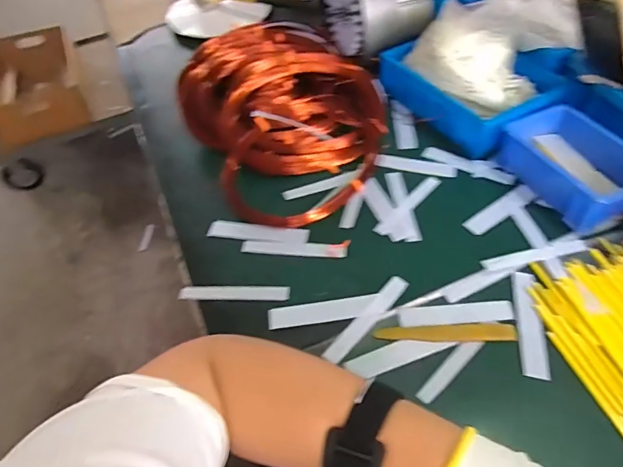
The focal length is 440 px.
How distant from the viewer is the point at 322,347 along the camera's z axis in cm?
39.3

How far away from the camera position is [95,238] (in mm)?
1540

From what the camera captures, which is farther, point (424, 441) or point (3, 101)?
point (3, 101)

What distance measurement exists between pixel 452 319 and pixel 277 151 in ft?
1.014

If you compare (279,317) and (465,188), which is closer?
(279,317)

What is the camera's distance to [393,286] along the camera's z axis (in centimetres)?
43.3

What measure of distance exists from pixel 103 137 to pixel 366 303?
5.680 feet

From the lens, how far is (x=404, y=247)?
471mm

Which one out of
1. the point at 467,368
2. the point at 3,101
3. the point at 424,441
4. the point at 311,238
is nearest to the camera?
the point at 424,441

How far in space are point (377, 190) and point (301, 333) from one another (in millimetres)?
205

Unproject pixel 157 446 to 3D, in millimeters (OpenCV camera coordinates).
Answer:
(-80, 110, 228)

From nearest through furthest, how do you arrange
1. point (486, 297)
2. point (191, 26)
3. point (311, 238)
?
point (486, 297), point (311, 238), point (191, 26)

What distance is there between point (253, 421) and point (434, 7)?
0.586 m

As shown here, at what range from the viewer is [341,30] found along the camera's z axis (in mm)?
675

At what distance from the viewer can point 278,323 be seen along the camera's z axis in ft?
1.363

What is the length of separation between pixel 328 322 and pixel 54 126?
168.6cm

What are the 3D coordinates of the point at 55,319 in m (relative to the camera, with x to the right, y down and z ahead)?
(-0.899, 0.303, 1.537)

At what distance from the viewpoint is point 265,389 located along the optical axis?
11.49 inches

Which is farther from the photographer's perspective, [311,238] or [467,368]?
[311,238]

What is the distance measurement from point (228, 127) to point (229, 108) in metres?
0.028

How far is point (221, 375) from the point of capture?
28.6 centimetres

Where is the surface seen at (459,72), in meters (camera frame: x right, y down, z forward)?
(0.185, -0.201, 0.548)

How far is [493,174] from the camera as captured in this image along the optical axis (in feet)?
1.765
